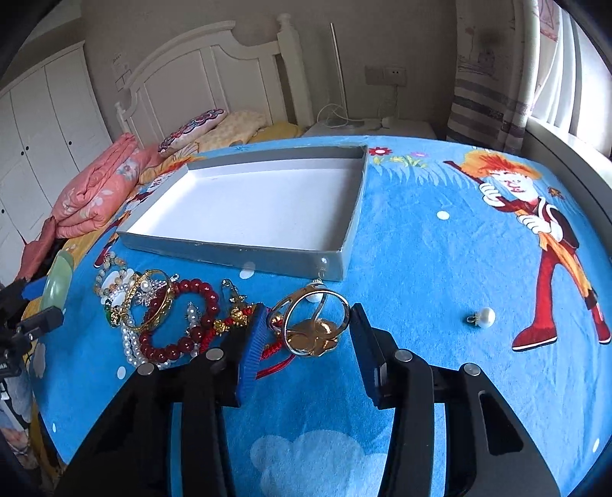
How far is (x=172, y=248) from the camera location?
0.656ft

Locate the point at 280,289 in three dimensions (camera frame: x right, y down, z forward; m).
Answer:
(-0.020, 0.027, 0.171)

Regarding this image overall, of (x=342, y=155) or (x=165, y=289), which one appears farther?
(x=342, y=155)

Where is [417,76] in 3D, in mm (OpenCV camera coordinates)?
(449, -726, 689)

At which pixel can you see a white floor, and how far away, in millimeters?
[261, 210], 242 millimeters

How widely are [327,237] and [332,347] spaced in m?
0.10

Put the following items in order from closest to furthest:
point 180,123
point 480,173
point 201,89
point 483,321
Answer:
point 483,321, point 480,173, point 201,89, point 180,123

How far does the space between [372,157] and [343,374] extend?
269 mm

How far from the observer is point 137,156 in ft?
3.06

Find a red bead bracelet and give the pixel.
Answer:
(179, 344)

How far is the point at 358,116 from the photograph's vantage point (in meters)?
0.91

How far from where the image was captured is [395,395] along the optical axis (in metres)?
0.07

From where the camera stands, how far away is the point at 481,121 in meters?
0.47

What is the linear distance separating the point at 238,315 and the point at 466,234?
0.19m

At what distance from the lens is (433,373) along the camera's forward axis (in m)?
0.07

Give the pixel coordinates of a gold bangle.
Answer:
(160, 306)

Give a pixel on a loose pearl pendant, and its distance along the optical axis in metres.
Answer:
(484, 317), 0.113 metres

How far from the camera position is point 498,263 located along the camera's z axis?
0.15 m

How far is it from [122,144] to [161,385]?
4.511ft

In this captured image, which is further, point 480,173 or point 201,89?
point 201,89

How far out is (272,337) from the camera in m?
0.14
